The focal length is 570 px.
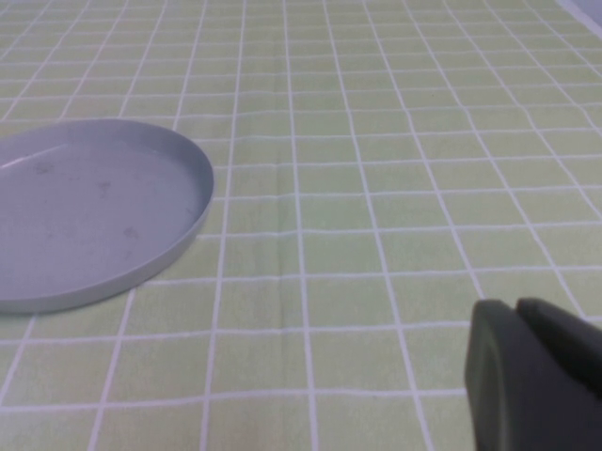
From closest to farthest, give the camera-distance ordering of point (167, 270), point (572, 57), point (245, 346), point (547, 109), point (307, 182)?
1. point (245, 346)
2. point (167, 270)
3. point (307, 182)
4. point (547, 109)
5. point (572, 57)

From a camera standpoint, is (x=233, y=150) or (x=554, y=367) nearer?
(x=554, y=367)

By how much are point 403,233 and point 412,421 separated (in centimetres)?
14.1

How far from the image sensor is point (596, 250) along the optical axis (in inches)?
14.47

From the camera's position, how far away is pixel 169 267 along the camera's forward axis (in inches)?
13.80

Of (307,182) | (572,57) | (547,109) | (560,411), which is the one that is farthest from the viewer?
(572,57)

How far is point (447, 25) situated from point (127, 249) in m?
0.494

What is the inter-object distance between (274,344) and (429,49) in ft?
1.431

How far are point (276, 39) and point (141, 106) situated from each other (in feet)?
0.650

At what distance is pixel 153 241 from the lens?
0.367 meters

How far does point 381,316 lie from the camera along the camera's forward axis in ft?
1.055

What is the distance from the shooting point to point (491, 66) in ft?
1.919

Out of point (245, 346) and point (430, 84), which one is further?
point (430, 84)

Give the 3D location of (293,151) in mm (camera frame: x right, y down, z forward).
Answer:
(-4, -69, 456)

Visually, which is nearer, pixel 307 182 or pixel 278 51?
pixel 307 182

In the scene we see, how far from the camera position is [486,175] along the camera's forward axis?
0.432 m

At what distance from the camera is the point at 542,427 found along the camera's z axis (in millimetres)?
70

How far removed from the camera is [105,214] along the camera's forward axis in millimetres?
389

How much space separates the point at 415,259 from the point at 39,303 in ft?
0.718

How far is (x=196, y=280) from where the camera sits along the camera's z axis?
343mm

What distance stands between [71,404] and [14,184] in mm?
206

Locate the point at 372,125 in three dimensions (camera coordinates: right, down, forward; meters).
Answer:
(0.063, -0.097, 0.490)

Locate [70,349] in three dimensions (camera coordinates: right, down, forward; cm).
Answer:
(-12.0, 5.9, 30.2)
